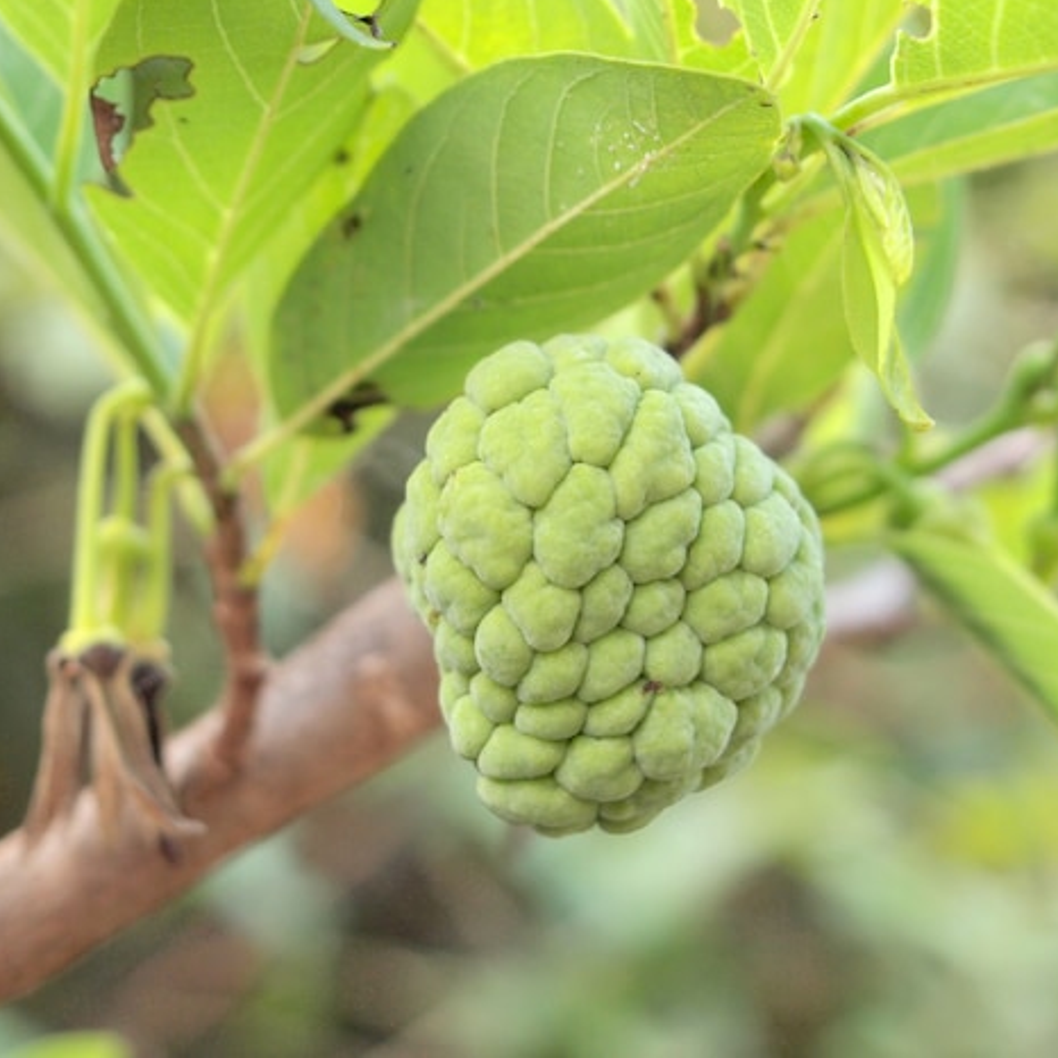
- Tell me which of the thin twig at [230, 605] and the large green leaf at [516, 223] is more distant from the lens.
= thin twig
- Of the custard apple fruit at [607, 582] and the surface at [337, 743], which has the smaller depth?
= custard apple fruit at [607, 582]
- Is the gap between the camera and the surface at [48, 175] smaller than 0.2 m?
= no
